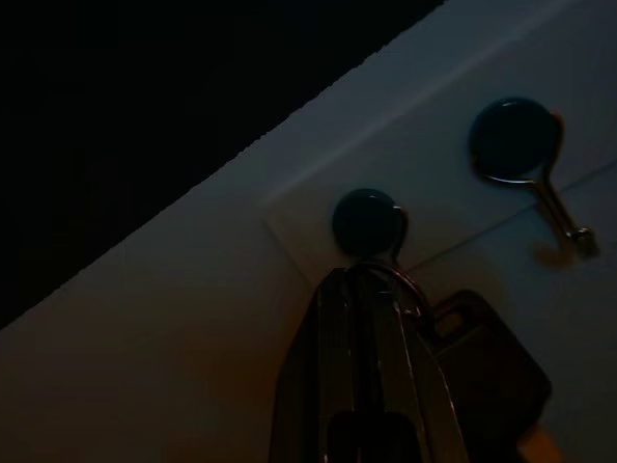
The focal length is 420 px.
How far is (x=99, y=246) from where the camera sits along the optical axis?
0.16 meters

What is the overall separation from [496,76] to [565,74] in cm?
1.8

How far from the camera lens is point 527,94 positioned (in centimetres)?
11.3

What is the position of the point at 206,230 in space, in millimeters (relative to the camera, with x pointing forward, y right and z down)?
(144, -35, 0)

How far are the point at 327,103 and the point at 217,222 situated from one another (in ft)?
0.18

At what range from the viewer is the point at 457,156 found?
12.0 cm

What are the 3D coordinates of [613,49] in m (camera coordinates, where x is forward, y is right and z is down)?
(0.107, 0.080, -0.048)

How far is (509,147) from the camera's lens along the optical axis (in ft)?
0.38

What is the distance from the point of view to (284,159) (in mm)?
133

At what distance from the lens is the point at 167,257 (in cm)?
15.0

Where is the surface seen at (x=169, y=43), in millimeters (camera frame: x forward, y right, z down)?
(136, -45, -61)

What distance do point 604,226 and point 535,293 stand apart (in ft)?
0.09

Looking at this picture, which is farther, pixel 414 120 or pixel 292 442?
pixel 414 120

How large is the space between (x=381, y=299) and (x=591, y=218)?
7.2cm

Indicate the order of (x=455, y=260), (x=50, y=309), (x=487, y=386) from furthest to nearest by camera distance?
(x=50, y=309) > (x=455, y=260) > (x=487, y=386)

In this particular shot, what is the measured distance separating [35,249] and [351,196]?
0.13 meters

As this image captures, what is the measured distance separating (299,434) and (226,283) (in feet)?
0.28

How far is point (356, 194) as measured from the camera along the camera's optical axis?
0.416ft

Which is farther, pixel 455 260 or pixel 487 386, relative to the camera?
pixel 455 260

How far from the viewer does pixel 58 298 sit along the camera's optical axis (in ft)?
0.55

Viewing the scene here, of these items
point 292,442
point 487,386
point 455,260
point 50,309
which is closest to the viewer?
point 292,442

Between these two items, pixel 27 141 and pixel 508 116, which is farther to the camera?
pixel 27 141

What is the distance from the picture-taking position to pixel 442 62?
117 millimetres
